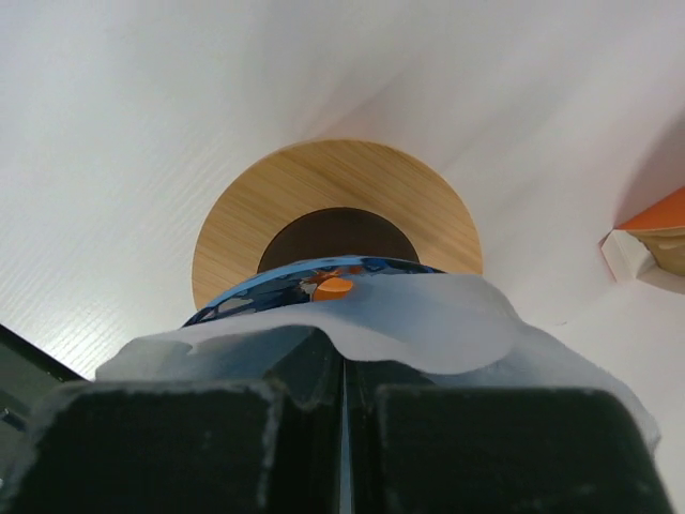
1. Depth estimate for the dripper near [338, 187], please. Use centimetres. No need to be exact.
I'd estimate 16 cm.
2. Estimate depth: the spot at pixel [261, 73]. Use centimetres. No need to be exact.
27 cm or so.
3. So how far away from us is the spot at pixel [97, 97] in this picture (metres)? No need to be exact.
The depth is 0.27 m.
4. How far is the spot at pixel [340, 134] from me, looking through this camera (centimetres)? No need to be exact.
About 28 cm from the camera.
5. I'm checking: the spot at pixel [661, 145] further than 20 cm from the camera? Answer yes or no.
yes
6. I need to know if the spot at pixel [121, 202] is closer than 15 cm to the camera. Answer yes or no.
no
